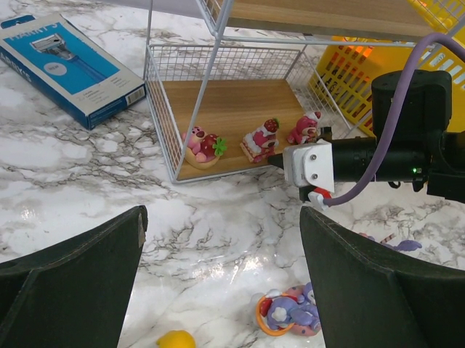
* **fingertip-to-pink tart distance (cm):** 25.6
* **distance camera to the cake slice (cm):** 43.2
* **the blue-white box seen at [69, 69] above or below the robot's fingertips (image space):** above
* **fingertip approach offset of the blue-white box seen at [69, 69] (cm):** 30.8
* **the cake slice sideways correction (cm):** right by 4.5
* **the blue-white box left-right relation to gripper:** left
